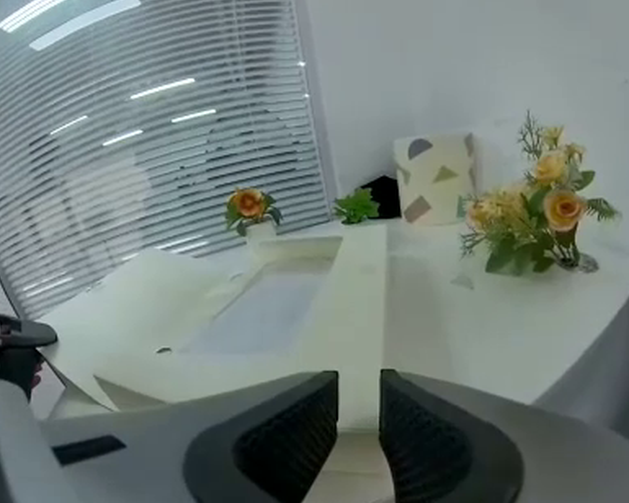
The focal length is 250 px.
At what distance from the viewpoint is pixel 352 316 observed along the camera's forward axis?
15.9 cm

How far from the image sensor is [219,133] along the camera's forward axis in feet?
1.897

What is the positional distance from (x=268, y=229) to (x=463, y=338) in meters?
0.413

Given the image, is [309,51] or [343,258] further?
[309,51]

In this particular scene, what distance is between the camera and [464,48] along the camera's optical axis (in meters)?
0.372

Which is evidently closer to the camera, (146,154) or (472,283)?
(472,283)

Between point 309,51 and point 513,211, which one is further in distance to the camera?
point 309,51

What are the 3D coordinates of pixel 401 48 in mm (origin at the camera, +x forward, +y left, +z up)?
(553, -226, 585)

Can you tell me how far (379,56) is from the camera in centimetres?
55.3

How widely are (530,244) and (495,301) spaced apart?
0.094 m

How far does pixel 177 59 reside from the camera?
495 mm

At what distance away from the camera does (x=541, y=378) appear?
0.410 feet

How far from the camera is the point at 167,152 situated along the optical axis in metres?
0.563

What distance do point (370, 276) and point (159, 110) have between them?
657 millimetres

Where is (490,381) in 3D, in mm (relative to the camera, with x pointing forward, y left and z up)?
(143, -128, -100)

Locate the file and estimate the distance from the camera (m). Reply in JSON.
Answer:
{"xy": [275, 304], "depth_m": 0.319}

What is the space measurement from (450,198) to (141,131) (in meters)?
0.738

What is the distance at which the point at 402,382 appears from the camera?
90mm
